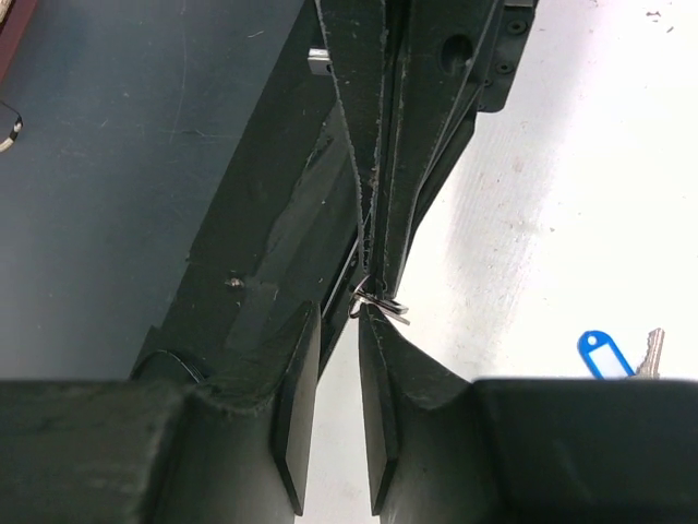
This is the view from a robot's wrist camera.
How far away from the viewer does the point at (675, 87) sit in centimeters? About 28.9 centimetres.
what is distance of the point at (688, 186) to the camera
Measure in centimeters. About 28.0 centimetres.
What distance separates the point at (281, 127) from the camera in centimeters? About 37.0 centimetres.
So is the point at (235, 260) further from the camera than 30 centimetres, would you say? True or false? True.
